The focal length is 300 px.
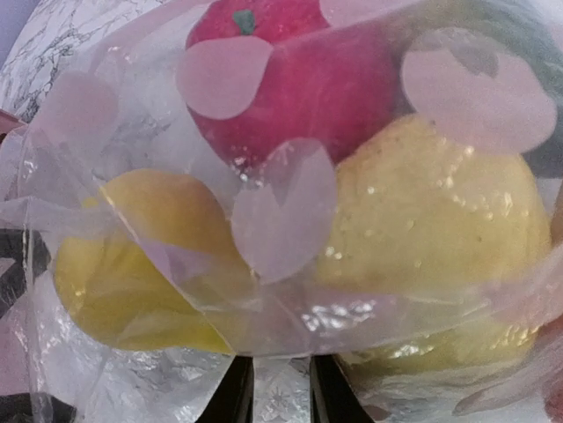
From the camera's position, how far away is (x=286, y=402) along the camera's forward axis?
11.5cm

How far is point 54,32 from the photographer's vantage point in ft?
0.892

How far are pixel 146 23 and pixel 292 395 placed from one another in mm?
282

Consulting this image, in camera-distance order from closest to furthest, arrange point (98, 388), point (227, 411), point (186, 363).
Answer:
1. point (227, 411)
2. point (186, 363)
3. point (98, 388)

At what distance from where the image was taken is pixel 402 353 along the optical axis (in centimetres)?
9.4

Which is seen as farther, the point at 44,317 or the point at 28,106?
the point at 28,106

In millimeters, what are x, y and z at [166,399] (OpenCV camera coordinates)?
(-59, 104, 136)

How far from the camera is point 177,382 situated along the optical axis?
0.136 metres

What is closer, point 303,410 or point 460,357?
point 460,357

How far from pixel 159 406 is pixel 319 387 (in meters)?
0.118

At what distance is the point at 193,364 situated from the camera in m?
0.134

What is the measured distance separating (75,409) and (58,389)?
0.022 m

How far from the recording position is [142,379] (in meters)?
0.143

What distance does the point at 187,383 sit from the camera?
0.133 m

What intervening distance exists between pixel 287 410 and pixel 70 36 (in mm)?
389

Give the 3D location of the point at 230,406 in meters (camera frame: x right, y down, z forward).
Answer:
(-0.010, 0.047, 0.061)

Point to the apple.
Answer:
(290, 79)

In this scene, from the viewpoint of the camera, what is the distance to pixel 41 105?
0.228 m
